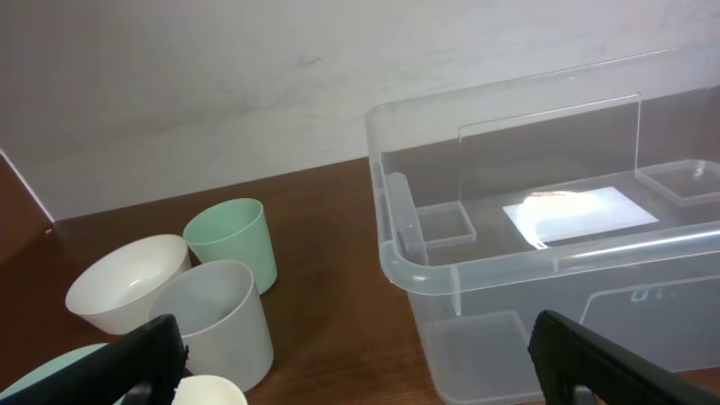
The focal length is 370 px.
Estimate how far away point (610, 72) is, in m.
0.367
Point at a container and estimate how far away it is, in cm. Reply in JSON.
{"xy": [546, 172], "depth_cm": 41.9}
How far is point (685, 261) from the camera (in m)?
0.169
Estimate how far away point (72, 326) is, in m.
0.386
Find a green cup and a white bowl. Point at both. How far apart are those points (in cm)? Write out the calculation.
Green cup: at (214, 230), depth ~ 37.1 cm
White bowl: at (114, 291), depth ~ 39.7 cm
Difference in the image plane ~ 14.1 cm
Depth difference = 39.7 - 37.1 = 2.6 cm
Straight-line distance = sqrt(difference in the image plane**2 + depth difference**2) = sqrt(14.1**2 + 2.6**2) = 14.3 cm
